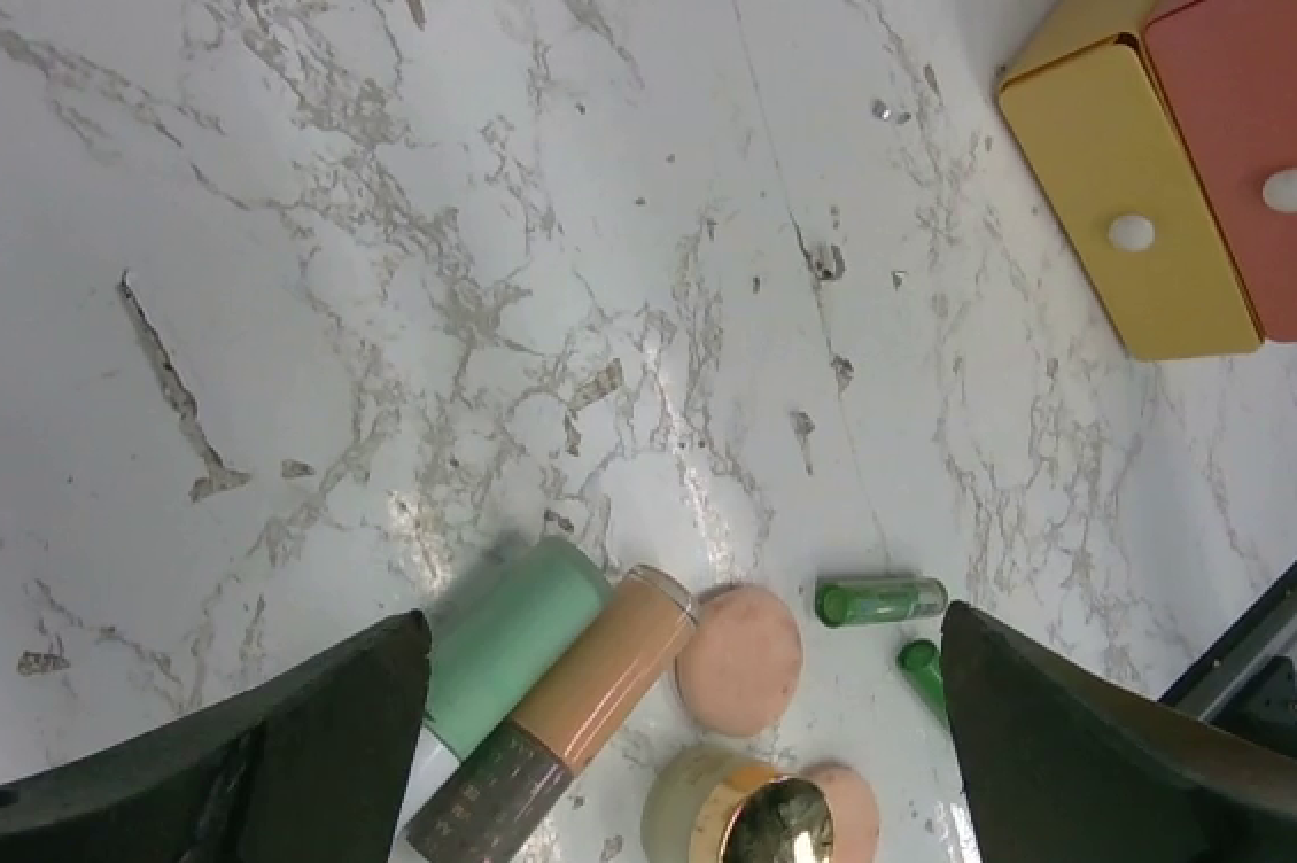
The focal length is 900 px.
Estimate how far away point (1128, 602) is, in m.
0.539
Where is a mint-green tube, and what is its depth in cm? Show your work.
Pixel: (552, 591)
Opposite edges: (470, 608), (540, 674)
Size in pixels = sqrt((540 - 470)**2 + (674 - 608)**2) = 96 px
True size ~ 3.0 cm
Distance = focal length * true size / size in pixels = 900 * 3.0 / 96 = 28.1 cm
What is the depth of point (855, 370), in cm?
39.8
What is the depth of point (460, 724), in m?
0.264
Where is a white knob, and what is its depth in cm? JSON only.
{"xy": [1291, 189], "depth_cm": 39.4}
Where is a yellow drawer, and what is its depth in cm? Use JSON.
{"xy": [1086, 118], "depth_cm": 42.5}
